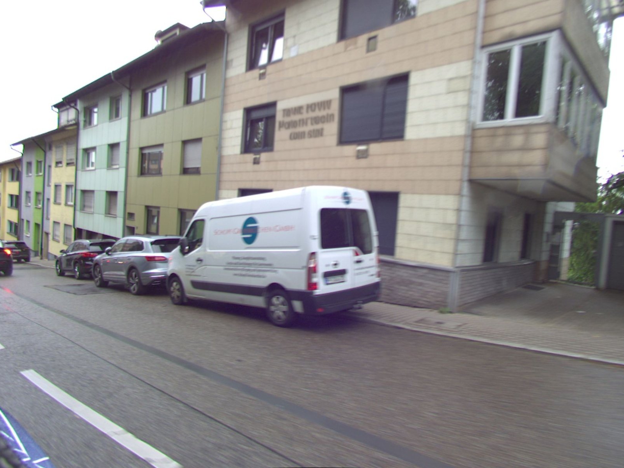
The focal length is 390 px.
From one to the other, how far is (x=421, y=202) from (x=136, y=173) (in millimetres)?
15774

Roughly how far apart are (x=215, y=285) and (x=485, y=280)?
615cm

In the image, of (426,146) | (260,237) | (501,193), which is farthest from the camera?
(501,193)

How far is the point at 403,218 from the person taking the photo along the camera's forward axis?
8.88m

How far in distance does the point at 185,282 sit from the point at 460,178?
255 inches

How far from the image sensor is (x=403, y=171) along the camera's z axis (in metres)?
8.91

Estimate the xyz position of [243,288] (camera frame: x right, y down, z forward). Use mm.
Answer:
(-1297, 1005, 7461)

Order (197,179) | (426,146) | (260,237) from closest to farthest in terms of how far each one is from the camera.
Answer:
(260,237) < (426,146) < (197,179)

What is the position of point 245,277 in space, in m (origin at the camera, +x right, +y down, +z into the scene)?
(-1.26, 0.81, 7.47)

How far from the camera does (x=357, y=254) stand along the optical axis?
7079mm

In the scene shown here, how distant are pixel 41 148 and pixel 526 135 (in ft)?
124

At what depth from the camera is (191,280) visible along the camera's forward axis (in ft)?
29.2

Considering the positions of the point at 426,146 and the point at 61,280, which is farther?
the point at 61,280

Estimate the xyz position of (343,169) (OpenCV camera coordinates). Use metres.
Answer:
(0.82, -1.65, 10.16)

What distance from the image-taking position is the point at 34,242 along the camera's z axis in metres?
34.6

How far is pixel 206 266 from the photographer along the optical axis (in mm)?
8371

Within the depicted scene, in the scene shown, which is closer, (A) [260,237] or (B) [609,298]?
(A) [260,237]

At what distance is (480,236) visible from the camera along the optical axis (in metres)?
8.83

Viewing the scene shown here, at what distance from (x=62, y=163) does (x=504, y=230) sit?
3040cm

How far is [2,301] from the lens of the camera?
9987 mm

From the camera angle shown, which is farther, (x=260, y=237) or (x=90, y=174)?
(x=90, y=174)

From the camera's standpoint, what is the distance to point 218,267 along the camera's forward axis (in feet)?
26.6

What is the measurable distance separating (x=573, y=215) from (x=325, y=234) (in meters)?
10.3
